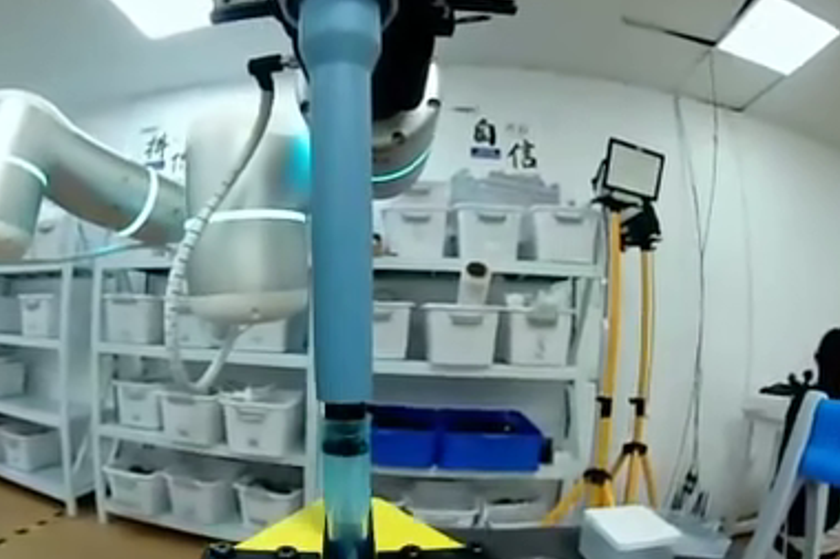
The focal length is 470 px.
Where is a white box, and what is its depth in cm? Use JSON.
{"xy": [463, 334], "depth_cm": 174.1}
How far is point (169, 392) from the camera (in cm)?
196.2
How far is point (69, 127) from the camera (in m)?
0.43
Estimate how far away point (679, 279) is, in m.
2.13
